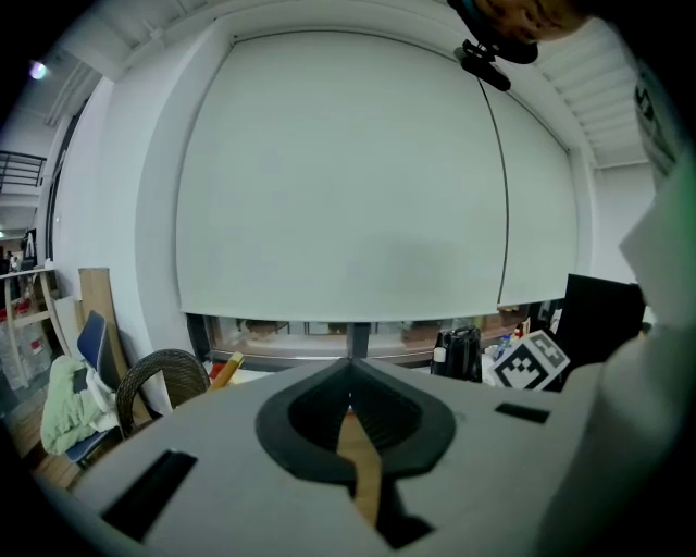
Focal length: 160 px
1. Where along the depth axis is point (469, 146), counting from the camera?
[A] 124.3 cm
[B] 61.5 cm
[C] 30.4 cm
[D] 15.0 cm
[B]
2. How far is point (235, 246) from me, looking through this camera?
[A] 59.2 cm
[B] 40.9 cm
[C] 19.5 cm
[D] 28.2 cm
[A]
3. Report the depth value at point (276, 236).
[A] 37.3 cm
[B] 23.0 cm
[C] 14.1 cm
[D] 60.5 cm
[D]
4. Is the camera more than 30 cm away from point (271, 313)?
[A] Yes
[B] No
[A]
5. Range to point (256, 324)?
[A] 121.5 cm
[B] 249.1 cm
[A]
